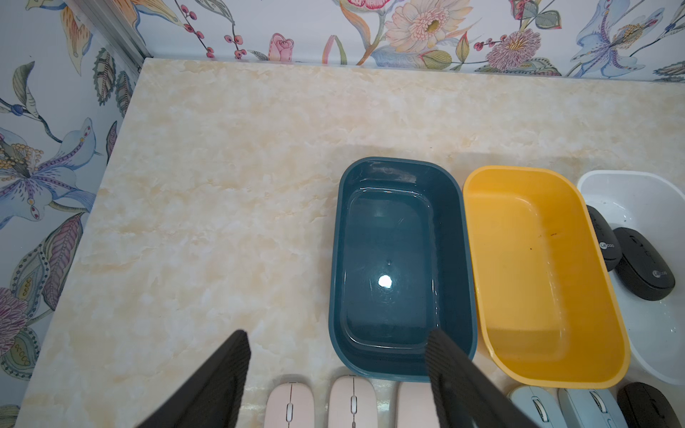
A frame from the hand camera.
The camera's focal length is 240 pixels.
How far must you still advance to be level with the dark blue bin at (400, 275) (millimeters)? Roughly is fine. Say it as you would aloud.
Two hundred one millimetres.
If I wanted my jaws lined up with the dark blue bin at (400, 275), how far would I slide sideways (millimeters)? Roughly is fine. Say it as you would aloud.
Right by eighty-six millimetres.
